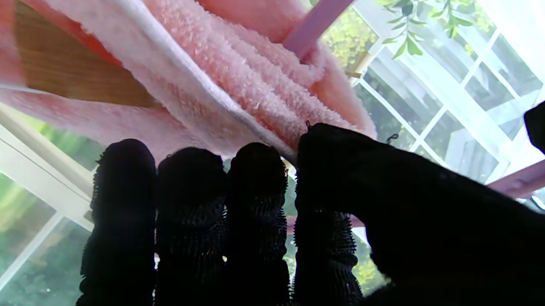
The distance from the towel located at (231, 70) to the surface at (120, 195) is 5.4 cm.
The distance from the surface at (432, 114) to the surface at (59, 264) is 74.6 cm.
The distance from the surface at (544, 43) to the surface at (412, 27) is 33.8 cm.
